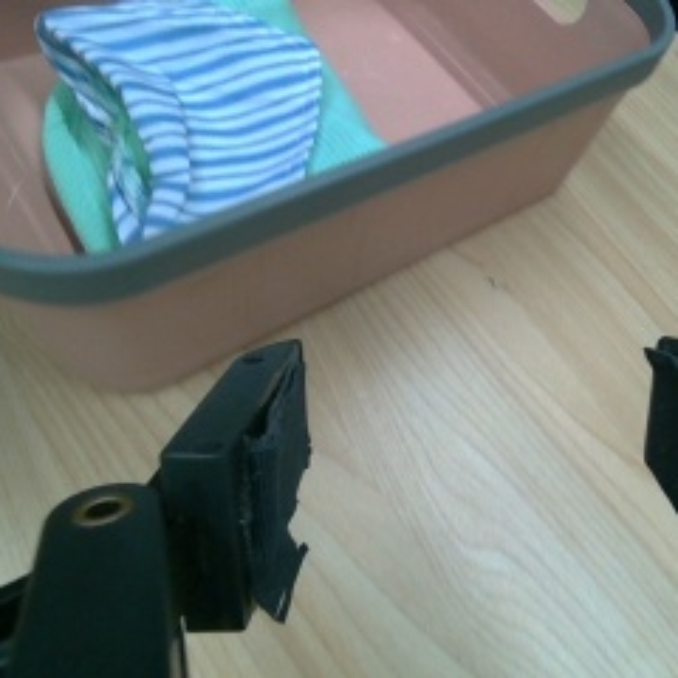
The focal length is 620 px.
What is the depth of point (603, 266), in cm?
29.5
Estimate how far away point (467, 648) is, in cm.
20.1
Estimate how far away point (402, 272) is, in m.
0.267
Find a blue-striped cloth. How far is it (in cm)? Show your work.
Location: (196, 83)
Edges: (93, 126), (309, 42)
Size in pixels = sqrt((309 - 93)**2 + (126 - 42)**2) = 232 px
Physical size ~ 9.5 cm
Distance from the camera = focal length * physical size / size in pixels = 620 * 9.5 / 232 = 25.4 cm
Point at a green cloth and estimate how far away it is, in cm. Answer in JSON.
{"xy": [74, 153], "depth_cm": 24.3}
